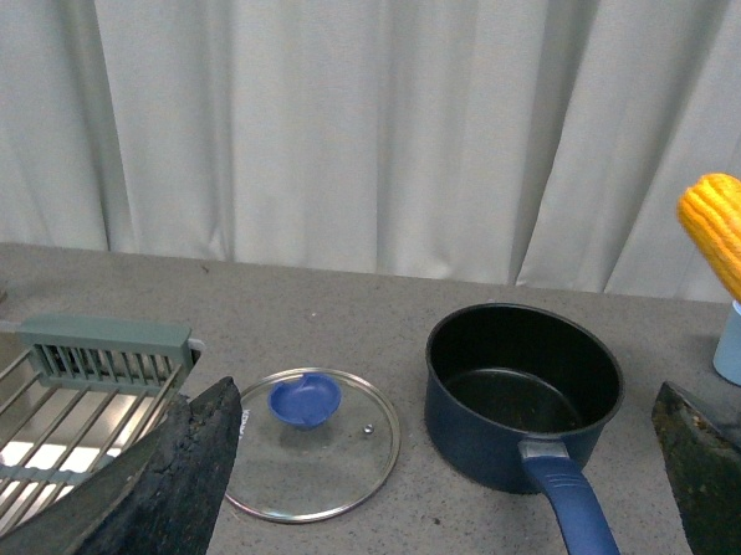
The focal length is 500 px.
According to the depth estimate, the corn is 32.8 centimeters from the camera.
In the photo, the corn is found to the right of the gripper.
